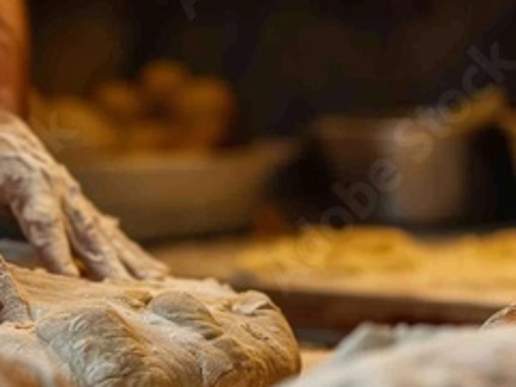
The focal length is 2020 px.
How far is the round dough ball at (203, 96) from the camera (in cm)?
482.6
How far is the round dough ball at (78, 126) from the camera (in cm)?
459.0
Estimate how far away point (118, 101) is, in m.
4.836
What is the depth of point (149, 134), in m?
4.734
